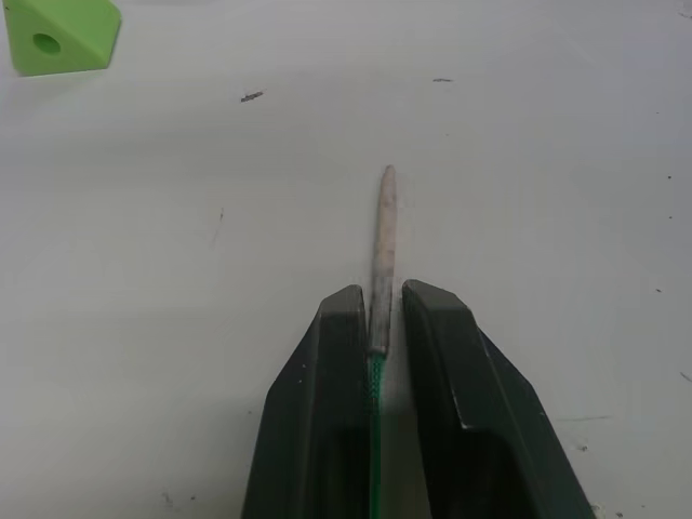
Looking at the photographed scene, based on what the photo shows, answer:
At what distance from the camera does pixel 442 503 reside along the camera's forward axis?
0.066 metres

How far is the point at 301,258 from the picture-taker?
108 mm

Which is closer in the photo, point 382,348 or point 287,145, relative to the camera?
point 382,348

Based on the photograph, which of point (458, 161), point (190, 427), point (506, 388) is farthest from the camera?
point (458, 161)

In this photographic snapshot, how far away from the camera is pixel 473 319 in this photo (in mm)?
76

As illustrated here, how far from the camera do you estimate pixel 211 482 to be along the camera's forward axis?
0.277ft

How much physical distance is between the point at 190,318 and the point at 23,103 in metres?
0.109

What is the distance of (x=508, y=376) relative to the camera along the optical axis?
67mm

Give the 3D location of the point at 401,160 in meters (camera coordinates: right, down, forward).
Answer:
(0.016, -0.028, 0.122)

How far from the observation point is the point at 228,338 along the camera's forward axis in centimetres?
9.9

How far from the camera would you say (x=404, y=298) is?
0.095 meters

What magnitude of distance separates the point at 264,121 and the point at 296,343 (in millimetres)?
73

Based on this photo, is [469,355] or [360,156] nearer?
[469,355]

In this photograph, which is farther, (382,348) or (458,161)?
(458,161)

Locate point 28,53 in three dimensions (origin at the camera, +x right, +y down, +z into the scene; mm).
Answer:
(-107, -69, 142)

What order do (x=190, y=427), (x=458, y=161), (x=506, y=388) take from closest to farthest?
1. (x=506, y=388)
2. (x=190, y=427)
3. (x=458, y=161)

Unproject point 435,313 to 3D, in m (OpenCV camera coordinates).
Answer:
(0.016, 0.010, 0.077)

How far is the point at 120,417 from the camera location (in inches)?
3.61

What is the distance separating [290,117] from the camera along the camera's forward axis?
133 mm

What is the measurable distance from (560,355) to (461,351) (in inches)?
1.58

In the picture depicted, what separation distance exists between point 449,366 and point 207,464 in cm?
5.5

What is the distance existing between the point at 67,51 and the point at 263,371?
5.20 inches
